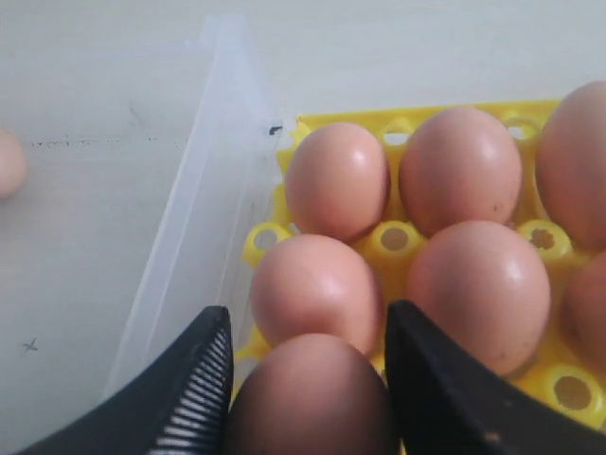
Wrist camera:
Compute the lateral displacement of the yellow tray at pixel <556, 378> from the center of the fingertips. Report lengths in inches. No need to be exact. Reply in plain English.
Seen from the wrist camera, the yellow tray at pixel <556, 378> is offset from the fingertips by 3 in to the right.
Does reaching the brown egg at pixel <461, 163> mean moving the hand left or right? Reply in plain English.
For alignment with the brown egg at pixel <461, 163>, the direction of travel is right.
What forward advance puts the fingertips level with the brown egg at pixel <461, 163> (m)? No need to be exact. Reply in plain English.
In the gripper's forward direction, the gap from the tips to the brown egg at pixel <461, 163> measures 0.05 m.
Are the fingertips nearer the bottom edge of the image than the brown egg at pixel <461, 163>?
Yes.
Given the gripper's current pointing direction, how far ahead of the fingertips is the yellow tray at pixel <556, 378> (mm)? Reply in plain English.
The approach-axis offset between the TCP and the yellow tray at pixel <556, 378> is 6 mm.
